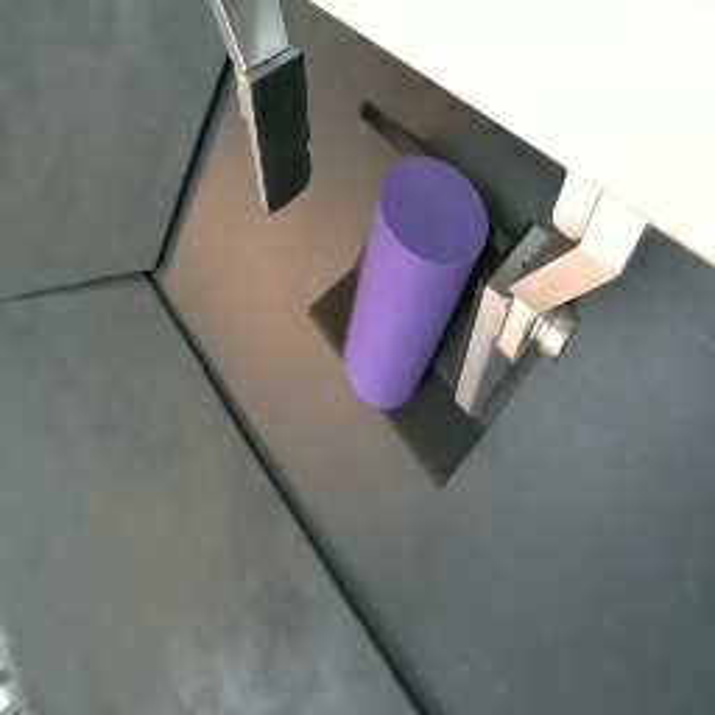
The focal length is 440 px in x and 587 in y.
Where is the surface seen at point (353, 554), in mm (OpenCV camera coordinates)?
(3, 113, 332)

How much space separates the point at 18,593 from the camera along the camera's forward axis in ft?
1.071

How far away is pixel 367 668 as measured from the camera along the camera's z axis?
1.019 feet

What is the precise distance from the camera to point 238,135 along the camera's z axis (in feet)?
1.158

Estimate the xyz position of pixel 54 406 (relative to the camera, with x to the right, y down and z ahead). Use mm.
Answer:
(-257, 32, 376)

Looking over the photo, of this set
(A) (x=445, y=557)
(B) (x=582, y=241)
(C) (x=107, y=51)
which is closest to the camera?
(B) (x=582, y=241)

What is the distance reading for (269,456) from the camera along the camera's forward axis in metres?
0.367

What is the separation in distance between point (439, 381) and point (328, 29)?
0.199 metres

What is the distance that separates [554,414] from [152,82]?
349 millimetres

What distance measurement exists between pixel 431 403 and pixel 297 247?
0.139m

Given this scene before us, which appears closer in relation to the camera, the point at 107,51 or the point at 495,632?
the point at 495,632

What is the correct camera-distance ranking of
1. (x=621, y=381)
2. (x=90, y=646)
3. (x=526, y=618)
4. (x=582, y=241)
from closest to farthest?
1. (x=582, y=241)
2. (x=621, y=381)
3. (x=526, y=618)
4. (x=90, y=646)

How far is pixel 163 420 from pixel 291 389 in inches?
4.66

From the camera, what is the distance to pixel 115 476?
356 millimetres

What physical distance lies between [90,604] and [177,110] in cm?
29.8

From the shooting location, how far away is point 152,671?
30.9 cm

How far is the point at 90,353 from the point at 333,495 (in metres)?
0.246

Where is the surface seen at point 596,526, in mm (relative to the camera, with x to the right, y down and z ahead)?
(139, 72, 244)

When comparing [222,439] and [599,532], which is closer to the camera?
[599,532]

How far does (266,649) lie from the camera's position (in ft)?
1.033

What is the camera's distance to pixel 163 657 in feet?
1.025

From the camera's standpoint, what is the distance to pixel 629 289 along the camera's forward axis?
226mm

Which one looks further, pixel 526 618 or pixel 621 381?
pixel 526 618
